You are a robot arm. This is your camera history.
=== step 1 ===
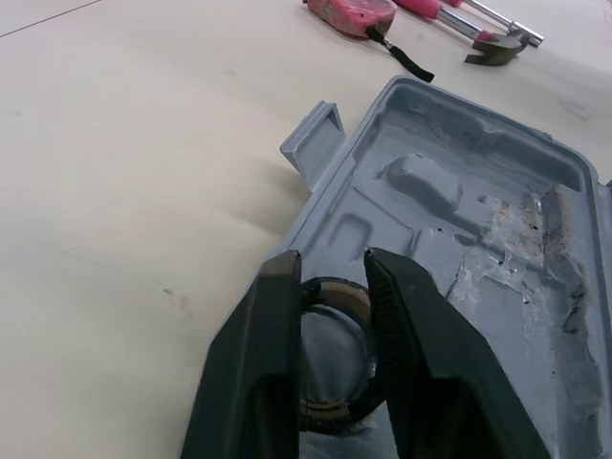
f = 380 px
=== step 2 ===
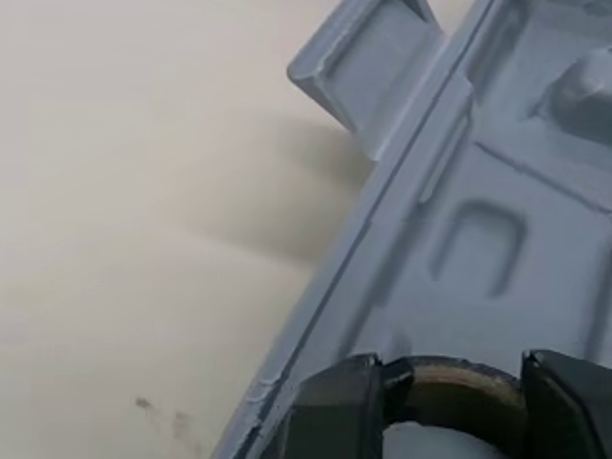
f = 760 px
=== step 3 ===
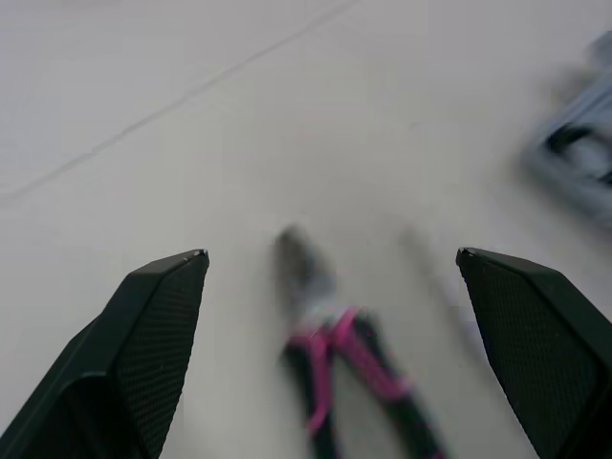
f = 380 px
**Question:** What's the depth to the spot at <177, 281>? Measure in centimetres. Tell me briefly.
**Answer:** Around 8.0cm.

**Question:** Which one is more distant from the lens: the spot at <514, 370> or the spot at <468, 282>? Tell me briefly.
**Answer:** The more distant is the spot at <468, 282>.

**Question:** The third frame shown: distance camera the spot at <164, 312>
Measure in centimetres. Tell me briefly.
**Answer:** Estimated at 7.2cm.

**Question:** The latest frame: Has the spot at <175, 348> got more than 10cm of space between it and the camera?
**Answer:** No.

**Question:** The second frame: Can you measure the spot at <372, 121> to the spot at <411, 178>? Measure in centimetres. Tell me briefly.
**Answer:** I'd say 1.2cm.

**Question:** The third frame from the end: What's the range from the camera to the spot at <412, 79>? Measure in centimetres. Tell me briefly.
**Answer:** About 19.8cm.

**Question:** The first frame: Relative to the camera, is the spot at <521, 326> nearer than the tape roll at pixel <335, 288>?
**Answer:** No.

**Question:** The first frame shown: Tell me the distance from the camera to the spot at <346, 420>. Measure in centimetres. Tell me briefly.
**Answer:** Approximately 8.9cm.

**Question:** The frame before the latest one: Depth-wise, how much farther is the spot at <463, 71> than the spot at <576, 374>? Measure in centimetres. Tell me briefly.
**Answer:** 6.5cm more distance.

